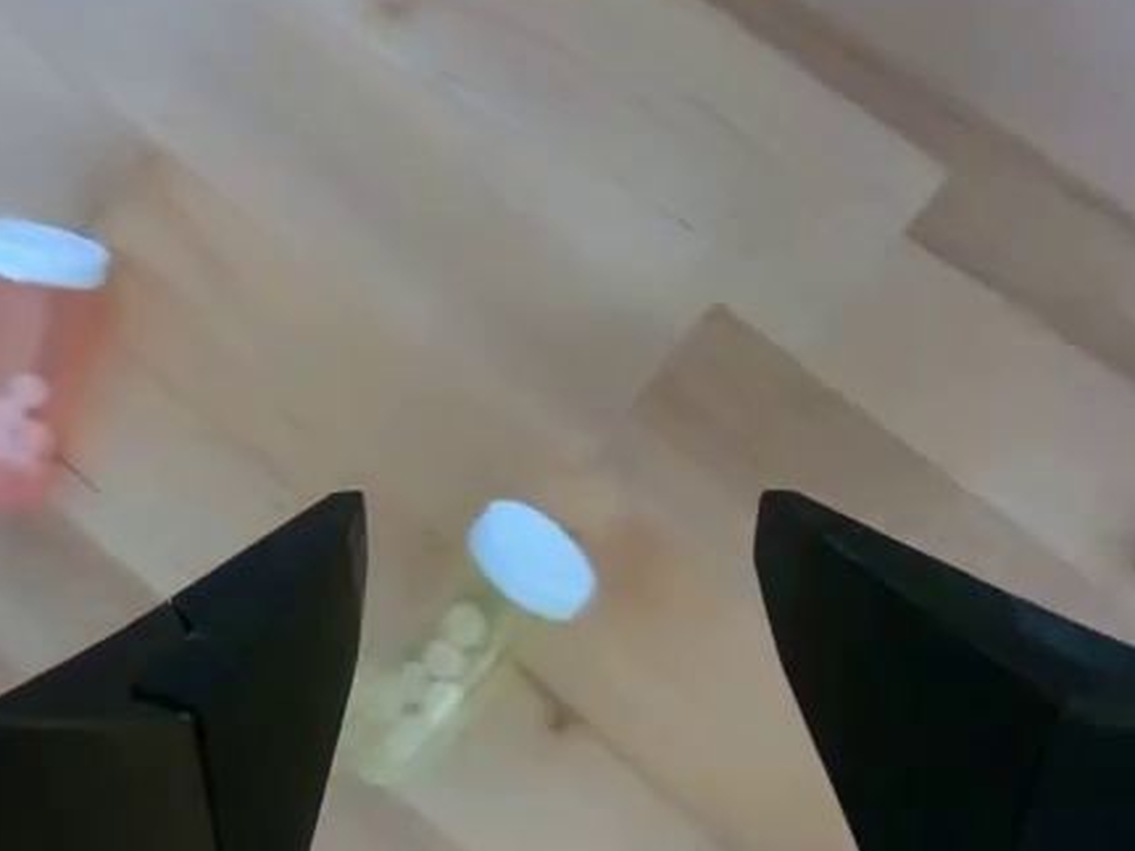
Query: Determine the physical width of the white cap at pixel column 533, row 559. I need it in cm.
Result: Approximately 3 centimeters
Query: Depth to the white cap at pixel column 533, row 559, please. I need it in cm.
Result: Approximately 17 centimeters
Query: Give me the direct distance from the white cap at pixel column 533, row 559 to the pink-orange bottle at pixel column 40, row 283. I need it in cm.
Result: Approximately 12 centimeters
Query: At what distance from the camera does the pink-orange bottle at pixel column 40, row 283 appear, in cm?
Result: Approximately 18 centimeters
